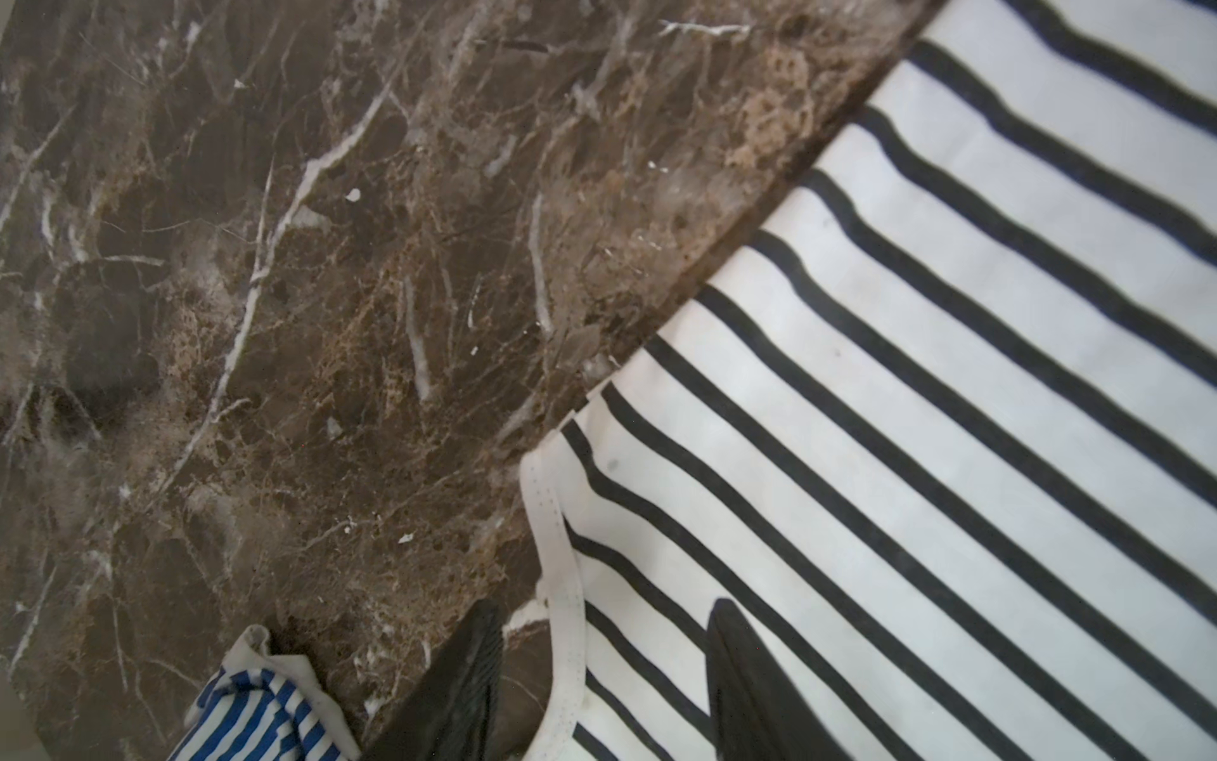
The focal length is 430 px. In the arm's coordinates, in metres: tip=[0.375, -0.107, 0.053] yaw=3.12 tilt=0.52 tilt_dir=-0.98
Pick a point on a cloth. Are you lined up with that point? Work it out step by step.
Cloth: at (902, 448)
Going straight down, the gripper lands at: (643, 545)
Gap right in the image ≈ 0.069 m
Gap up in the image ≈ 0.034 m
Image right, in the arm's axes = (cos(yaw), sin(yaw)) = (cos(3.12), sin(3.12)) = (-1.000, 0.022)
Image up, in the arm's axes = (-sin(yaw), cos(yaw)) = (-0.022, -1.000)
Move = gap right × image right + gap up × image up = 0.069 × (-1.000, 0.022) + 0.034 × (-0.022, -1.000) = (-0.070, -0.032) m
Goal = tip + move = (0.375, -0.107) + (-0.070, -0.032) = (0.305, -0.139) m
Length of the move = √((-0.070)² + (-0.032)²) = 0.077 m
Lined up (within 0.02 m)? 0.077 ≥ 0.02, so no
